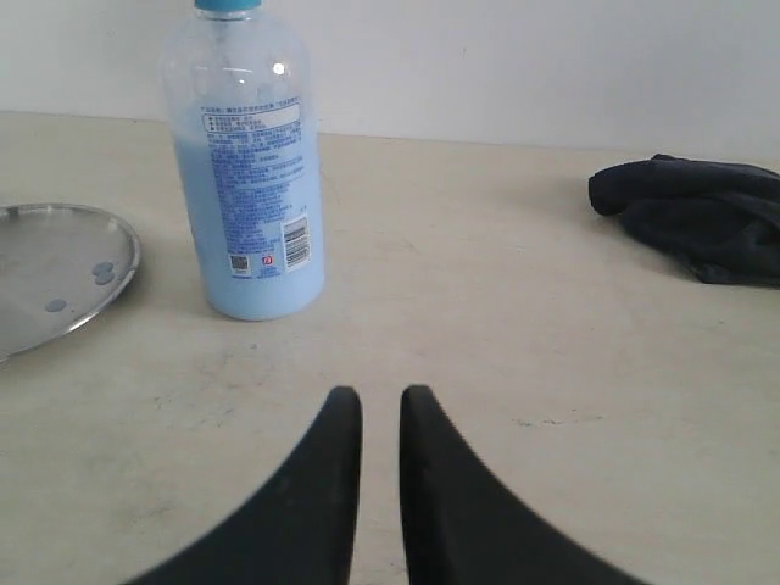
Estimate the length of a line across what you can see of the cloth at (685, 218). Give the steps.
True size ≈ 8.4 cm
Edges: (680, 265), (692, 160)
Apparent size = sqrt((692 - 680)^2 + (265 - 160)^2) = 106 px
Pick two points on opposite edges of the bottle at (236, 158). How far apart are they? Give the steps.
True size ≈ 8.3 cm
Edges: (178, 166), (318, 149)
Apparent size = sqrt((318 - 178)^2 + (166 - 149)^2) = 141 px
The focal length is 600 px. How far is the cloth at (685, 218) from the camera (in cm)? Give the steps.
Depth = focal length * true size / apparent size = 600 * 8.4 / 106 = 47.5 cm
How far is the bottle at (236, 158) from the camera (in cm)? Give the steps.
Depth = focal length * true size / apparent size = 600 * 8.3 / 141 = 35.3 cm
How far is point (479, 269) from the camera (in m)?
0.47
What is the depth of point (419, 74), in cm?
64.0
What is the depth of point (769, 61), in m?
0.58
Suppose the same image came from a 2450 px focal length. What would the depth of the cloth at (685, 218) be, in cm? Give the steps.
Depth = focal length * true size / apparent size = 2450 * 8.4 / 106 = 194.2 cm
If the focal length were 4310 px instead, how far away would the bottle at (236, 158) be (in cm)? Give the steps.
Depth = focal length * true size / apparent size = 4310 * 8.3 / 141 = 253.7 cm
